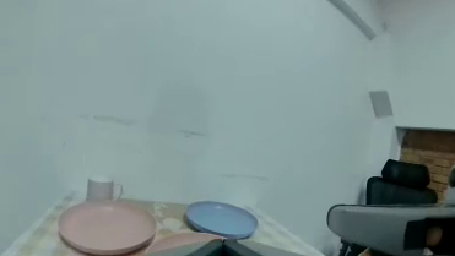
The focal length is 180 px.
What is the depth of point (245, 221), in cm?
64.3
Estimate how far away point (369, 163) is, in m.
1.243
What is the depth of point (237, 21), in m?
0.723
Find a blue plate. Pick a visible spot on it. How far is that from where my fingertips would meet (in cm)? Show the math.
Where the fingertips would meet: at (231, 236), depth ≈ 11.0 cm
Blue plate: at (220, 218), depth ≈ 65.2 cm
Ahead = object depth - fingertip depth = 65.2 - 11.0 = 54.2 cm
Right of the fingertips ≈ -0.4 cm
Down from the fingertips ≈ 19.1 cm
Total distance = sqrt(ahead^2 + right^2 + down^2) = sqrt(54.2^2 + (-0.4)^2 + 19.1^2) = 57.5 cm
